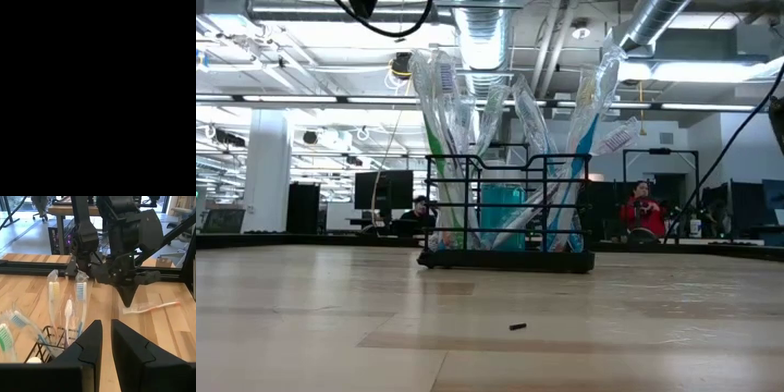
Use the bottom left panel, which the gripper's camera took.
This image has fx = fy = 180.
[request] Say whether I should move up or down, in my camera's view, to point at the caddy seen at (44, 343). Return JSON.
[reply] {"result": "down"}
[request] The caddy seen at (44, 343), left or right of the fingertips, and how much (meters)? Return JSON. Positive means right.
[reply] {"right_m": -0.088}
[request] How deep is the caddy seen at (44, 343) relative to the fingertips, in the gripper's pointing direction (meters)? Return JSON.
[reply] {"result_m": 0.148}
